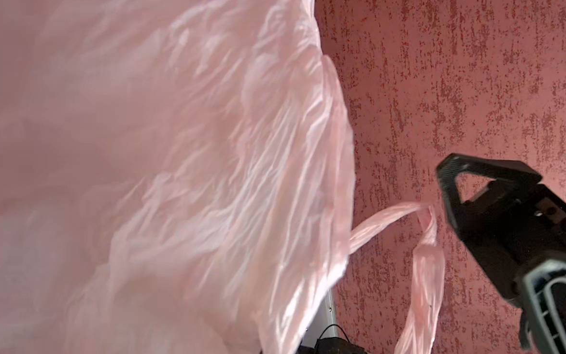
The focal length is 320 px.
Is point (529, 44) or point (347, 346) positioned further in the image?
point (529, 44)

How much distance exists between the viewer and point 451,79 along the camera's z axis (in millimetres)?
625

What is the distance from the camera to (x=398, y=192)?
2.348ft

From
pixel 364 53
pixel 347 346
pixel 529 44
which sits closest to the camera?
pixel 347 346

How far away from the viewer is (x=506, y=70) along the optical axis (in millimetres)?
586

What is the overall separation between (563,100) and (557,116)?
0.086 ft

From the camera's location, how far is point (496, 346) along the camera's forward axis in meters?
0.71

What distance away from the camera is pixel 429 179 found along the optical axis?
0.68 m

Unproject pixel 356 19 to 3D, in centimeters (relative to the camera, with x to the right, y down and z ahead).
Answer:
(15.0, -30.2, 66.9)

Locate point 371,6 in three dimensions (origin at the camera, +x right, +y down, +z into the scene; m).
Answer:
(0.176, -0.318, 0.653)

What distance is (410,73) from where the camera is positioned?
65.2 cm

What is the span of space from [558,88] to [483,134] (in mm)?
126

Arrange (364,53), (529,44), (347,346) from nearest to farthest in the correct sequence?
(347,346) < (529,44) < (364,53)

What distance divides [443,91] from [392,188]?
20.9cm

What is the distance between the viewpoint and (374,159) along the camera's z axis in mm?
721

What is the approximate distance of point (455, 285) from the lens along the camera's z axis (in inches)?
27.94

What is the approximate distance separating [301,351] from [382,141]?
42.3cm

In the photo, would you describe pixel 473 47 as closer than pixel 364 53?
Yes

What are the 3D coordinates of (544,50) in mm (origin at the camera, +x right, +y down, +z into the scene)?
(441, -200, 559)

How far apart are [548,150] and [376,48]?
0.36 meters

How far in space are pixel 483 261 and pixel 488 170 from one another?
63mm

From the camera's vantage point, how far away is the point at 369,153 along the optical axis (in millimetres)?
722
